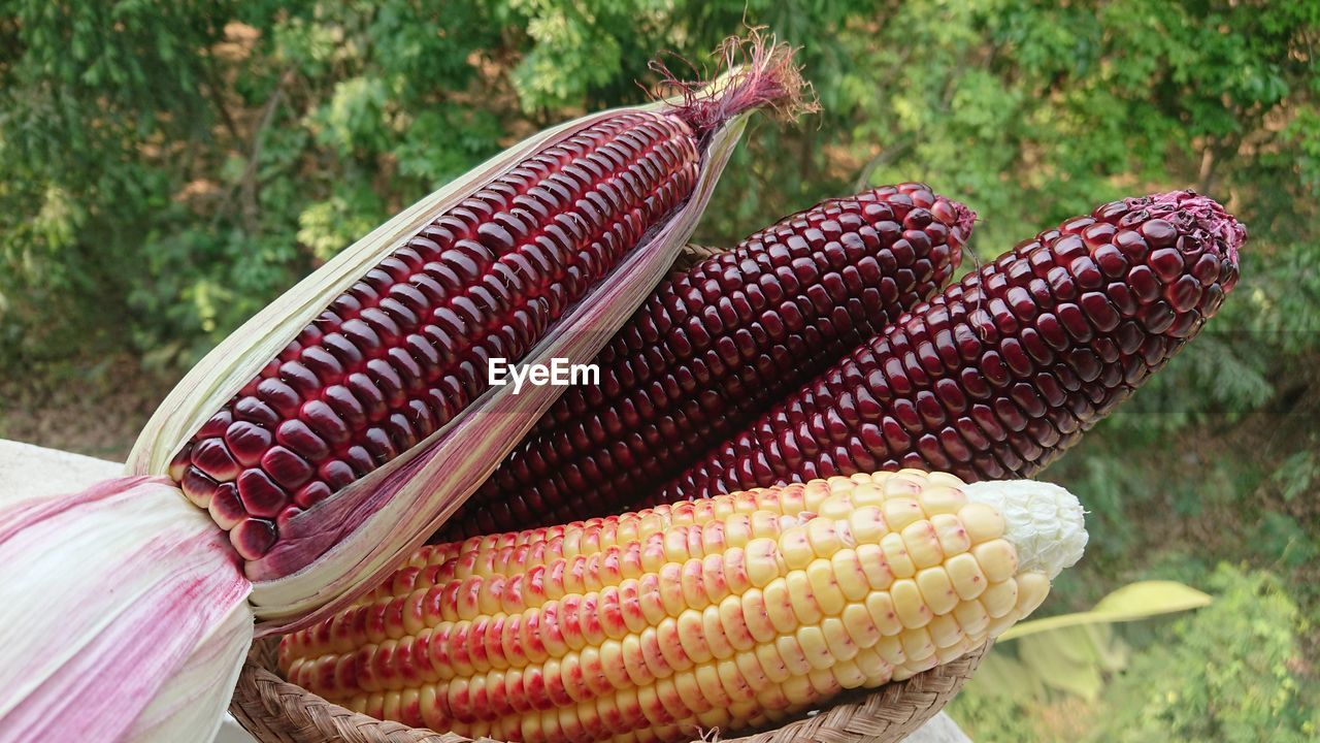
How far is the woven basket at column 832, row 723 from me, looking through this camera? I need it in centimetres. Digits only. 28.5
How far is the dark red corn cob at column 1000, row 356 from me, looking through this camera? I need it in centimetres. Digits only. 32.0
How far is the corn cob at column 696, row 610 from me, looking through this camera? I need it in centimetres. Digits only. 28.5
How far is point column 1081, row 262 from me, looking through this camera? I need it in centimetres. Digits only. 31.0
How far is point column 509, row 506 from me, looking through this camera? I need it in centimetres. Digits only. 36.5
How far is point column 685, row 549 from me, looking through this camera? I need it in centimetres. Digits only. 29.2
